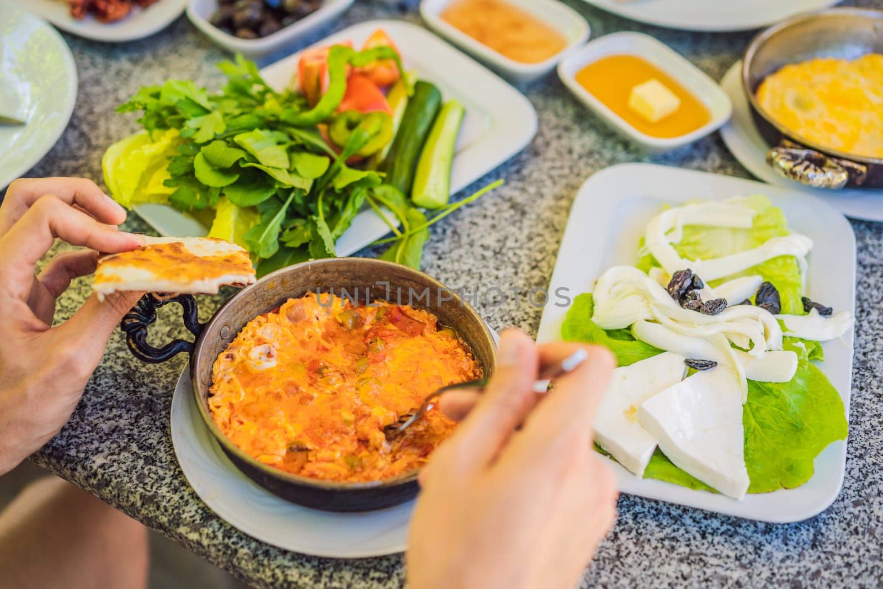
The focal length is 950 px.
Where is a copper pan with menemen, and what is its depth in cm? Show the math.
Pixel: (328, 375)
Endpoints: (137, 356), (492, 372)
Apparent span = √((492 − 137)² + (372 − 356)²) = 355 px
Actual span ≈ 19.3 cm
Depth = focal length × actual span ÷ apparent span = 950 × 19.3 ÷ 355 = 51.6 cm
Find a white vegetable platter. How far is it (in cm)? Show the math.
Pixel: (452, 77)
Endpoints: (138, 211), (512, 88)
Apparent span = √((512 − 138)² + (211 − 88)²) = 394 px
Actual span ≈ 29.7 cm
Depth = focal length × actual span ÷ apparent span = 950 × 29.7 ÷ 394 = 71.6 cm
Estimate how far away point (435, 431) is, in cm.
49.8
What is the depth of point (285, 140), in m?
0.633
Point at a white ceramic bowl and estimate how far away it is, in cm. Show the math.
Pixel: (662, 63)
Endpoints: (567, 57), (728, 116)
Apparent span = √((728 − 567)² + (116 − 57)²) = 171 px
Actual span ≈ 13.3 cm
Depth = focal length × actual span ÷ apparent span = 950 × 13.3 ÷ 171 = 73.9 cm
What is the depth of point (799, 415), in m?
0.540
